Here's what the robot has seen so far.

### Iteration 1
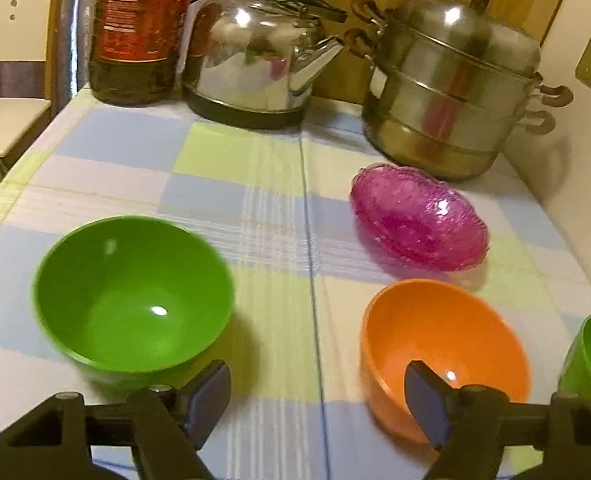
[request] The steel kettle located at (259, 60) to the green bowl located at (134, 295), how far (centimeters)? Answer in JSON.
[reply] {"result_cm": 42.9}

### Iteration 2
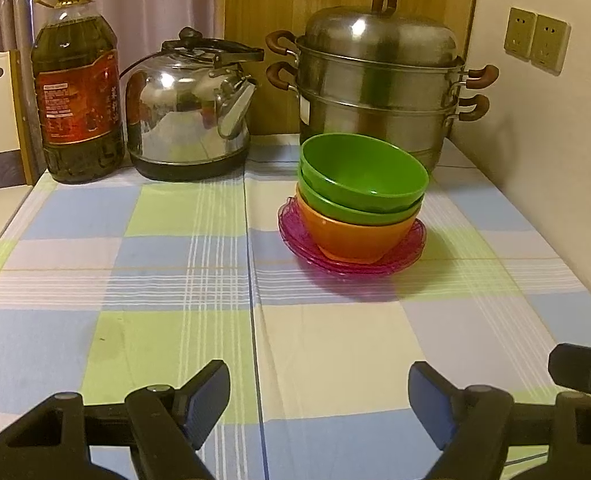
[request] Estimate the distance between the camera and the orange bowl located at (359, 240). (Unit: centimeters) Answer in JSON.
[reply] {"result_cm": 46.6}
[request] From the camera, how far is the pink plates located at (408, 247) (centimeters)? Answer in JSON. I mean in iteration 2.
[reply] {"result_cm": 51.5}
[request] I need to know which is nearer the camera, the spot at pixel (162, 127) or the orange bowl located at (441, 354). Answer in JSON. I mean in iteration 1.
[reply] {"result": "orange bowl located at (441, 354)"}
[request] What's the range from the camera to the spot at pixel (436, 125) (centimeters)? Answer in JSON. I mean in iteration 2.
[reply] {"result_cm": 65.4}
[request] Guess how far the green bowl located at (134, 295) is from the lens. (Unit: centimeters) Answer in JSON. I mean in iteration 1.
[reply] {"result_cm": 34.6}
